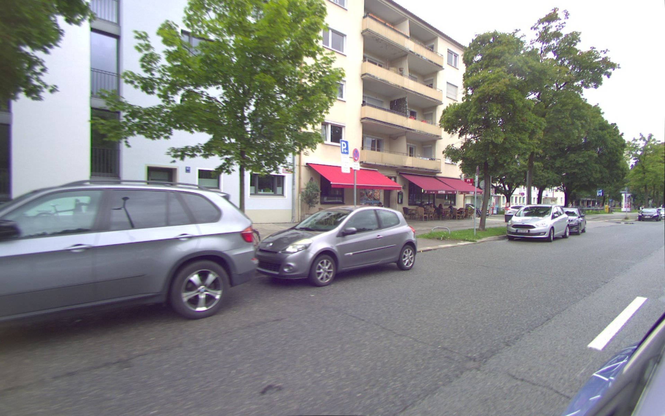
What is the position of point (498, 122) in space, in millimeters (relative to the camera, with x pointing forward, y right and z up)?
(15861, 7873, 3599)

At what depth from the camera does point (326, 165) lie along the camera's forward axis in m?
19.8

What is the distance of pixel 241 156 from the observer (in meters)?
8.68

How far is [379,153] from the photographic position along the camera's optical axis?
22.9 metres

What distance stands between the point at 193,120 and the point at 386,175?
1659 centimetres

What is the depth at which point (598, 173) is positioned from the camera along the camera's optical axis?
41.5 m

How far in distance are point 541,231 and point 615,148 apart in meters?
40.3

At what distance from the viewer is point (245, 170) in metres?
8.74

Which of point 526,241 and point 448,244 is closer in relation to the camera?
point 448,244

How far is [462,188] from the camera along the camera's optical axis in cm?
2685

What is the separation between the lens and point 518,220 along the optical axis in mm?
15185

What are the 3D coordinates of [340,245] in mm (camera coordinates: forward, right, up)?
(6683, 240, -783)

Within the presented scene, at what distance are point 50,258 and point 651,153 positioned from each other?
78.0m

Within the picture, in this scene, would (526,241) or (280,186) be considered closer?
(526,241)

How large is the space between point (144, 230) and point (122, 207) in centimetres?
38

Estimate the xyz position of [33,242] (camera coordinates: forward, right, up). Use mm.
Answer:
(3570, -3055, -382)

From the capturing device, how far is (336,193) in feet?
69.1

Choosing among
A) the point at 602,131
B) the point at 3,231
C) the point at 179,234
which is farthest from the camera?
the point at 602,131

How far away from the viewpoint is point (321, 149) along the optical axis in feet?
66.1

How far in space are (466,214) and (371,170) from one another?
11.1 metres

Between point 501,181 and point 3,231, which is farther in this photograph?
point 501,181

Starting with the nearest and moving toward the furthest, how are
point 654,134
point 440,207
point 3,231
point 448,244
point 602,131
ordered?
point 3,231 → point 448,244 → point 440,207 → point 602,131 → point 654,134

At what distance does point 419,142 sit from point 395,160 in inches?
236
